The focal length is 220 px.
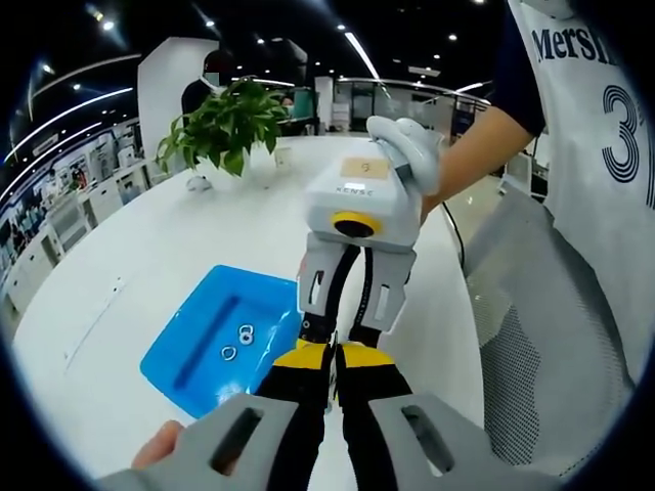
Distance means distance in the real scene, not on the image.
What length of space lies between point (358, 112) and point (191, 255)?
21.807 ft

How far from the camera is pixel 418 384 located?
0.577 feet

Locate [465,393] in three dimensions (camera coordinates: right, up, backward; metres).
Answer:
(0.140, -0.154, -0.156)

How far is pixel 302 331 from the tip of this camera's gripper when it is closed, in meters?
0.05

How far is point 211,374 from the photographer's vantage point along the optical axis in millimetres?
175

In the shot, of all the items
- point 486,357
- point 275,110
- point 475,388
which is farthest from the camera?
point 275,110

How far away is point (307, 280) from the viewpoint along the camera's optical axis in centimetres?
16.9

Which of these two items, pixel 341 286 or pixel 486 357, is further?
pixel 486 357

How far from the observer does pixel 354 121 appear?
5738 millimetres

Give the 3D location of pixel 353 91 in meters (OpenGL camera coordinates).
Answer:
(0.646, 4.589, -5.166)

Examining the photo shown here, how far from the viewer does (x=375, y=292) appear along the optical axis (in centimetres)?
15.3

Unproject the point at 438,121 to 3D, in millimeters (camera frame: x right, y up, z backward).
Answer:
(2994, 3528, -4779)

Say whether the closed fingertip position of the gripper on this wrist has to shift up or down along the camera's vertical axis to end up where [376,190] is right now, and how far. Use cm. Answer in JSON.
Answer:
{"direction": "up", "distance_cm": 8.7}

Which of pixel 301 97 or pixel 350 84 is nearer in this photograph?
pixel 301 97

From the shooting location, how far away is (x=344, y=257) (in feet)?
0.55

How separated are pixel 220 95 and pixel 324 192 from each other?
0.63 metres

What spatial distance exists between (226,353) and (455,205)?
293.5 centimetres

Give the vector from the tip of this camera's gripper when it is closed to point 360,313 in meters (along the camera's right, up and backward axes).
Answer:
(0.018, 0.010, -0.037)

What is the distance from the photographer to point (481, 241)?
0.31 meters

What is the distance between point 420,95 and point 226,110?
6393 mm

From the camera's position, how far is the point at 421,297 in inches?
10.81

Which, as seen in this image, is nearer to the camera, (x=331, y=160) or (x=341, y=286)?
(x=341, y=286)

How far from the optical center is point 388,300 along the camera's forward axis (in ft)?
0.49

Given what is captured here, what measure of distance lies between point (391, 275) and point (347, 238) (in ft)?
0.14

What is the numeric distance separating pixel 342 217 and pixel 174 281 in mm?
327

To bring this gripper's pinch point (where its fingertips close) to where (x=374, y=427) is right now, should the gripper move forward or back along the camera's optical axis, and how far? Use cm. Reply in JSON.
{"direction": "back", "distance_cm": 7.2}

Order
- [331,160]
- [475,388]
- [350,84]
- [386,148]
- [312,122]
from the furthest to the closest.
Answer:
[350,84] → [312,122] → [331,160] → [475,388] → [386,148]
